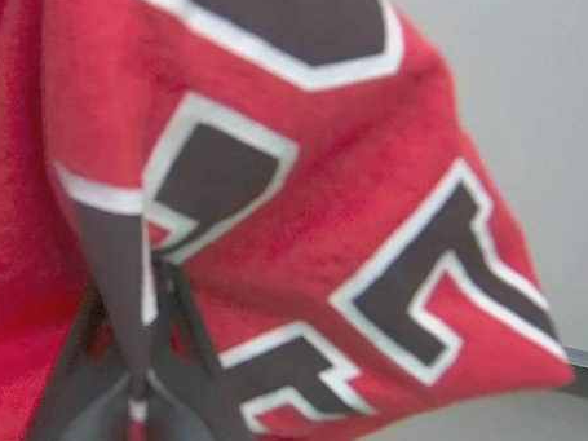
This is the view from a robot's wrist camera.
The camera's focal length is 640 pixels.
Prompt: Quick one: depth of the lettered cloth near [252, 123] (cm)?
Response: 7

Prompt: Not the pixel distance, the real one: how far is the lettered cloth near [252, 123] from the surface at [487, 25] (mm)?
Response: 486

